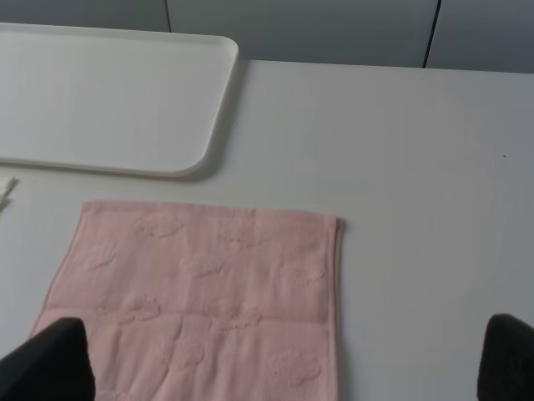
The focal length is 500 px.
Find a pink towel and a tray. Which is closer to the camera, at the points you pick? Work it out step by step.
Pink towel: at (200, 292), depth ≈ 41.1 cm
Tray: at (99, 99), depth ≈ 57.8 cm
Depths: 41.1 < 57.8
Closer: pink towel
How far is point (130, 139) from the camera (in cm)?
53.6
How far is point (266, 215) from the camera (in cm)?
46.3
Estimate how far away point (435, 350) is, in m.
0.381
